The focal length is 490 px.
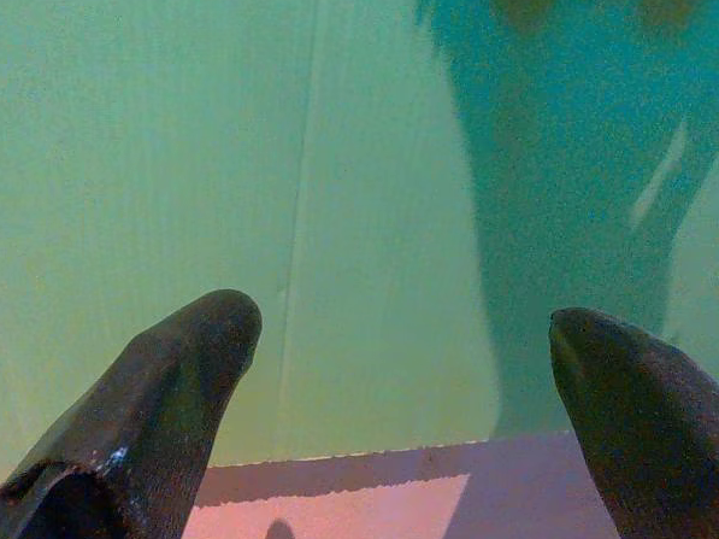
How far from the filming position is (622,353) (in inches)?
3.09

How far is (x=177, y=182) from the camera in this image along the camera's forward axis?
12.4 cm

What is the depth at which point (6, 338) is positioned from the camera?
0.447 feet

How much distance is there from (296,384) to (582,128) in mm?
123

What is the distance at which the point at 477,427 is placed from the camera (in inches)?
8.60

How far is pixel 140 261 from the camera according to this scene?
13.3 centimetres

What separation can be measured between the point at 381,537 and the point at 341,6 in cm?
27.2

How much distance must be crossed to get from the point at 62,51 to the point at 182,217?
0.045 meters

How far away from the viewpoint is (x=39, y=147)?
11.2cm

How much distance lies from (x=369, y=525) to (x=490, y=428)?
9.7 cm

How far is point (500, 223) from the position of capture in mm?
155

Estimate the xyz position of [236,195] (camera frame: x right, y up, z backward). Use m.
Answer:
(-0.032, 0.019, -0.129)

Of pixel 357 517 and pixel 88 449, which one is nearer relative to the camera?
pixel 88 449

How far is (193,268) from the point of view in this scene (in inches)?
5.42

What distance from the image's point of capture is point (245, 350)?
0.318 feet

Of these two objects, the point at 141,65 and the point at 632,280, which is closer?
the point at 141,65

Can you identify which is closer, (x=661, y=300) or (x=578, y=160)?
(x=578, y=160)

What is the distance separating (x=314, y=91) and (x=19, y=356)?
113 millimetres

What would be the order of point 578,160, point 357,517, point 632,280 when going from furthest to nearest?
point 357,517, point 632,280, point 578,160

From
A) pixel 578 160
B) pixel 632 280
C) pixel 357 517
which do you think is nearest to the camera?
pixel 578 160

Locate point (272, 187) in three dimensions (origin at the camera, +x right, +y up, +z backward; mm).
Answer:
(-23, 22, -130)

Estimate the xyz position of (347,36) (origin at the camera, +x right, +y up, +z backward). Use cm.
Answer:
(-0.3, 5.4, -11.5)

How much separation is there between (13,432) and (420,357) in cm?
13.8
